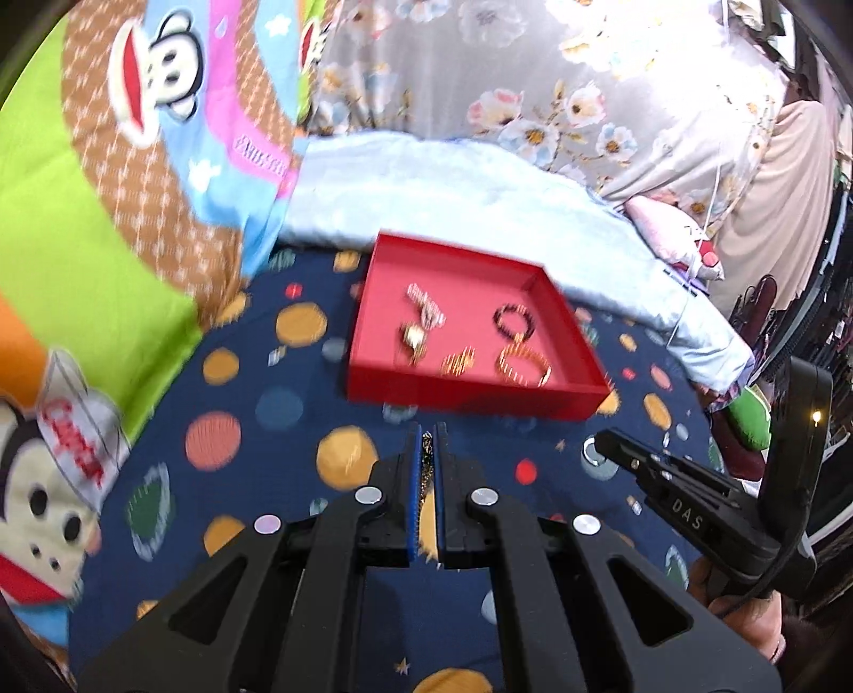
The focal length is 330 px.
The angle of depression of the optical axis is 41 degrees.
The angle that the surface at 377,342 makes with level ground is 1 degree.
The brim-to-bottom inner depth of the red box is 1.9 inches.
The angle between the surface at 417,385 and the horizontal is 90 degrees.
